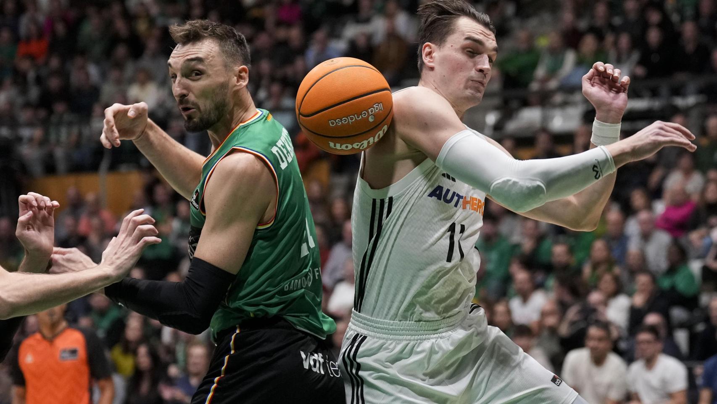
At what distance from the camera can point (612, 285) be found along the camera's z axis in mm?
10070

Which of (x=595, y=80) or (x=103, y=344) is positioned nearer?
(x=595, y=80)

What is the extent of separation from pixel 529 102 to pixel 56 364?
316 inches

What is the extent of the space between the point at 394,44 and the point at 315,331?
11280 millimetres

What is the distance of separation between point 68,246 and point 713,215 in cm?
962

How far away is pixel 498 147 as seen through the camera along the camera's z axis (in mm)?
4398

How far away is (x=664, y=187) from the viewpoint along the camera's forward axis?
11.3m

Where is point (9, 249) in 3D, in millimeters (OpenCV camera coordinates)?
(-5737, 776, 15055)

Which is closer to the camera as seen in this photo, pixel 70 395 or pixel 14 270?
pixel 70 395

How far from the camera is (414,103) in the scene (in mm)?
4109

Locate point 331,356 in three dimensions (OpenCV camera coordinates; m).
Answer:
(-0.13, 0.72, 4.25)

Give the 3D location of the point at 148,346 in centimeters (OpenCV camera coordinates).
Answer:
(-239, 164, 1041)

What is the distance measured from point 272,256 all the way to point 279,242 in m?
0.08

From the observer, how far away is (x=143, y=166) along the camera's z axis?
52.5ft

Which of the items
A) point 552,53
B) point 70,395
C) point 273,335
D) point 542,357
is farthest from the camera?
point 552,53

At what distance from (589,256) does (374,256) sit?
733cm

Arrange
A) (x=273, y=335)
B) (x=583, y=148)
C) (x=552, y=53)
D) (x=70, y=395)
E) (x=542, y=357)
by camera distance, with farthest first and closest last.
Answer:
1. (x=552, y=53)
2. (x=583, y=148)
3. (x=542, y=357)
4. (x=70, y=395)
5. (x=273, y=335)

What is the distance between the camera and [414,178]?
13.7ft

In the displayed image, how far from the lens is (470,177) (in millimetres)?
3877

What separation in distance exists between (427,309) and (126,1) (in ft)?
55.7

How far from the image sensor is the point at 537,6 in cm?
1556

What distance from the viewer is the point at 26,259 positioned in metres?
4.32
